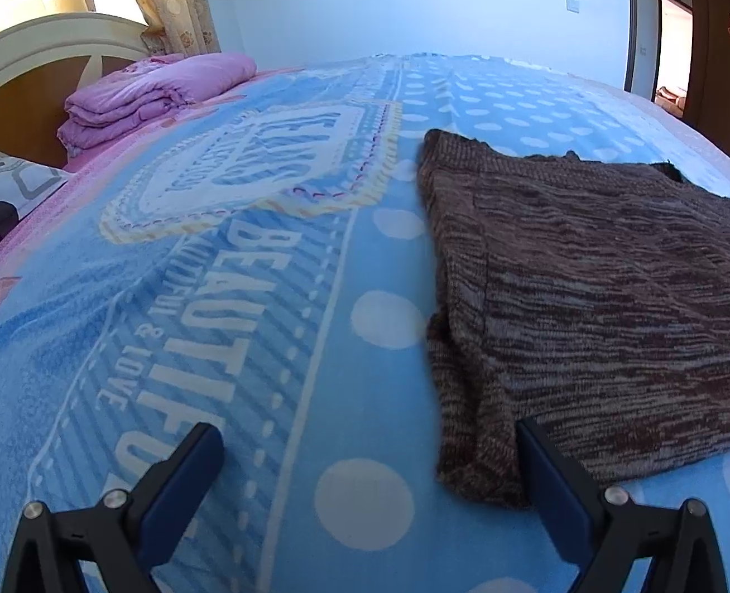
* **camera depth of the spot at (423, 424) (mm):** 104
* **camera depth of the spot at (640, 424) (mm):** 91
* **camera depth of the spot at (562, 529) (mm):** 58
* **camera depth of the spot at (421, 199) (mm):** 205
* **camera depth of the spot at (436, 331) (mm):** 128
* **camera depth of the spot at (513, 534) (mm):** 74
